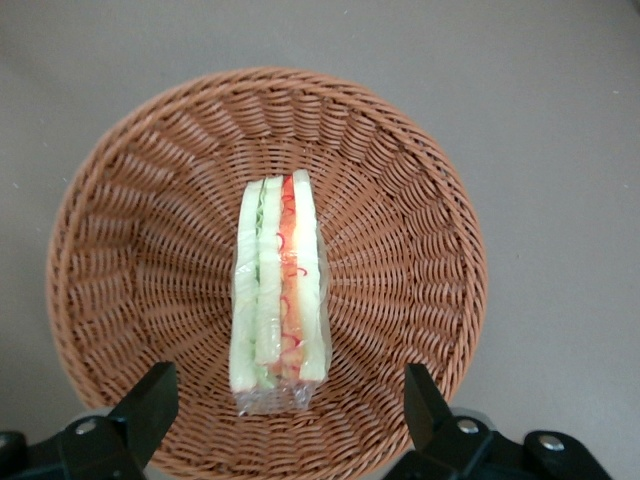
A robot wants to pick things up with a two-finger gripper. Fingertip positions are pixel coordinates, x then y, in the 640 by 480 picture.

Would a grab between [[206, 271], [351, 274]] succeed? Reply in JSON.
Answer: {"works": true}

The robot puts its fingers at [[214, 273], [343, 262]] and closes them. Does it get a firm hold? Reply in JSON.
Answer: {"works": true}

